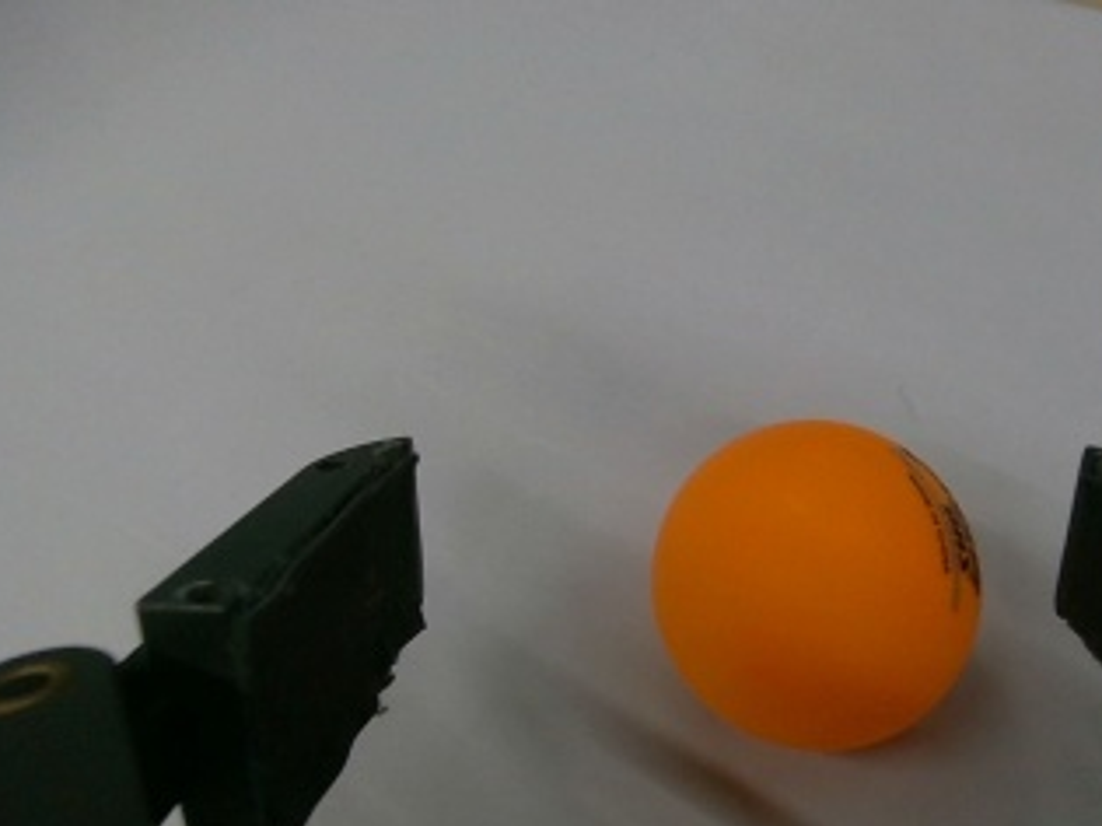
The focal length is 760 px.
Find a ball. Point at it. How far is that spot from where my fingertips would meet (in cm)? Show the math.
Where the fingertips would meet: pixel (723, 463), depth ~ 11.2 cm
Ball: pixel (820, 582), depth ~ 8.4 cm
Forward = object depth - fingertip depth = 8.4 - 11.2 = -2.8 cm
Right of the fingertips ~ 0.9 cm
Down from the fingertips ~ 1.2 cm
Distance = sqrt(forward**2 + right**2 + down**2) = sqrt((-2.8)**2 + 0.9**2 + 1.2**2) = 3.2 cm
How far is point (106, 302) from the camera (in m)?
0.155
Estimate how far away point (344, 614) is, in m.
0.073
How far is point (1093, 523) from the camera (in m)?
0.081
